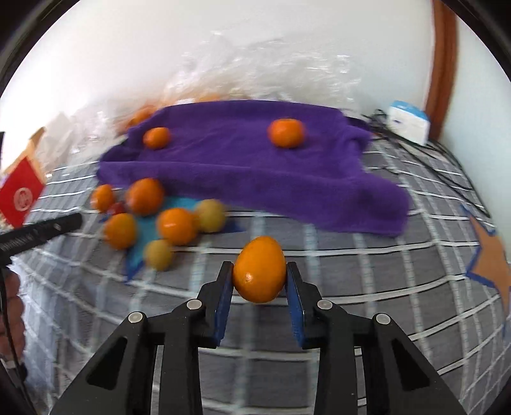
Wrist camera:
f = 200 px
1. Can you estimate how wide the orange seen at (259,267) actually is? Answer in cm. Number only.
2.9
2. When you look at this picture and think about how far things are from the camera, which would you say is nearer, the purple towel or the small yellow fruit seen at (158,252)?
small yellow fruit
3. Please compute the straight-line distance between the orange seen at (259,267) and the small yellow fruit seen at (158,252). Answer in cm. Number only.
7.9
